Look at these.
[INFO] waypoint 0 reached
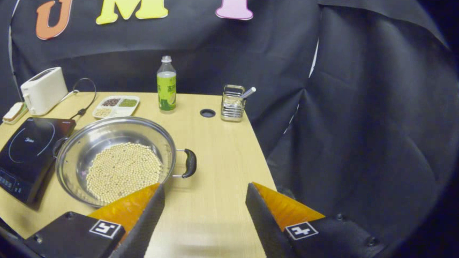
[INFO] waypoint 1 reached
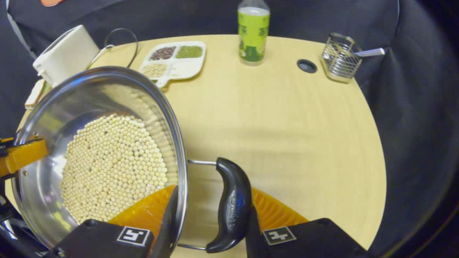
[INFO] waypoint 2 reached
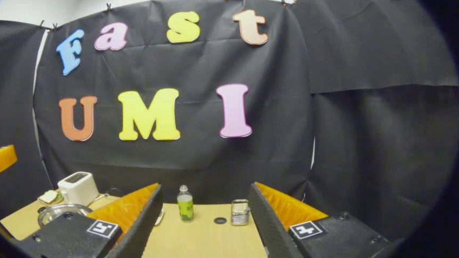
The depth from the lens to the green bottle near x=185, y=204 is 66 cm.
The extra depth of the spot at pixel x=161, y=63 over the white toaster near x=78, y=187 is 28 cm.
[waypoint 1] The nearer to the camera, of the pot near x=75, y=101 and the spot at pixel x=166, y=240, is the spot at pixel x=166, y=240.
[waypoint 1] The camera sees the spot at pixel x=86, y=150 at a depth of 17 cm.
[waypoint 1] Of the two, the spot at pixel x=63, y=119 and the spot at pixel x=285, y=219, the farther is the spot at pixel x=63, y=119.
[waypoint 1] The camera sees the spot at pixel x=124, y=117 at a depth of 19 cm.
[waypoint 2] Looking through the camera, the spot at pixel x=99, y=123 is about 81 cm away.
